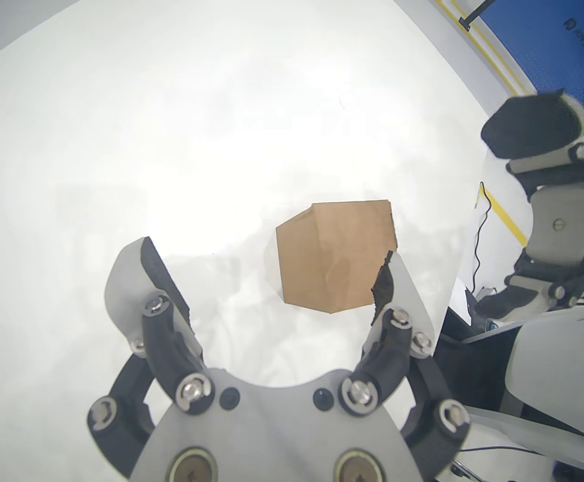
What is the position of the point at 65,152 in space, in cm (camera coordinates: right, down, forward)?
(-17.9, -7.7, 17.0)

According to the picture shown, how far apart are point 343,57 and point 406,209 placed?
245mm

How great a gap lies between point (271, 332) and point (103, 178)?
0.206 metres

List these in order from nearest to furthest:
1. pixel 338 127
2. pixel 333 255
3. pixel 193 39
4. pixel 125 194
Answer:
pixel 333 255
pixel 125 194
pixel 193 39
pixel 338 127

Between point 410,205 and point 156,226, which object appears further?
point 410,205

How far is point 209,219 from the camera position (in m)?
0.210

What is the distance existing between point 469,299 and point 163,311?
94.9cm

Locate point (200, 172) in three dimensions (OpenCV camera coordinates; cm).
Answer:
(-7.7, -7.1, 21.3)

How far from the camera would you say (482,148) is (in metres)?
0.424

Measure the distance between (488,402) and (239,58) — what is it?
757 mm

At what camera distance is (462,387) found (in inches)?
21.58

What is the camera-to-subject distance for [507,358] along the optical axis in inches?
16.38

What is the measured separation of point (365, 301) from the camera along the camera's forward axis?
16.6 centimetres

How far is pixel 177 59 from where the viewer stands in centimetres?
21.8

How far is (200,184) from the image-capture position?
0.211 m

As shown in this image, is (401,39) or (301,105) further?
(401,39)

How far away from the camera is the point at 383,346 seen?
0.231 ft

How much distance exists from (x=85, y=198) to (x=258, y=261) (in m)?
0.158

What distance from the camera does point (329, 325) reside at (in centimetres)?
24.2

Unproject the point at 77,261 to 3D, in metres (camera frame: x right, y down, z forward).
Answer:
(-0.160, 0.013, 0.165)

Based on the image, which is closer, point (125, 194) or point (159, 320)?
point (159, 320)

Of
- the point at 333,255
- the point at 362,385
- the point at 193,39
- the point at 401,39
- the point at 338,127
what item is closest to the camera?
the point at 362,385

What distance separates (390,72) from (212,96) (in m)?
0.314
